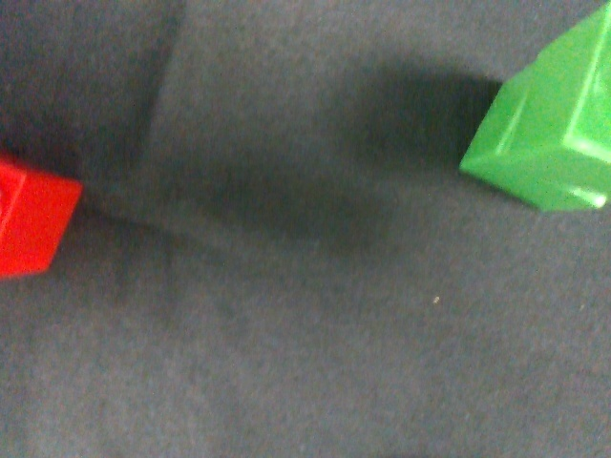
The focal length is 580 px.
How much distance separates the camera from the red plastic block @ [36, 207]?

168 millimetres

